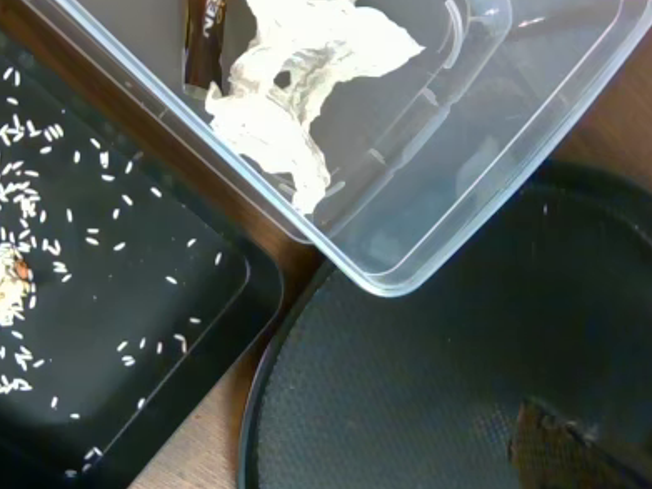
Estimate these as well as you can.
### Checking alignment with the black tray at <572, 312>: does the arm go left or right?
Right, judging by the image.

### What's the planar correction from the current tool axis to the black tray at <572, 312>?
In the tool frame, pointing the fingers straight at the black tray at <572, 312> calls for a shift of 21.7 cm to the right and 13.6 cm down.

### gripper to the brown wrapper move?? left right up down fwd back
The move is 2.1 cm to the left, 5.0 cm up and 19.9 cm forward.

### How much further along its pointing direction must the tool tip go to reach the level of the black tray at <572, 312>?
23.8 cm from the fingertips.

